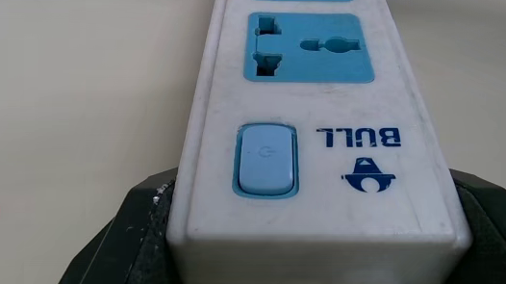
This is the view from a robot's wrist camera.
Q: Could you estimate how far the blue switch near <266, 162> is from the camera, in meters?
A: 0.075 meters.
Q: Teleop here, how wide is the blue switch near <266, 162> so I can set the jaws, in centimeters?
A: 1.1 centimeters.
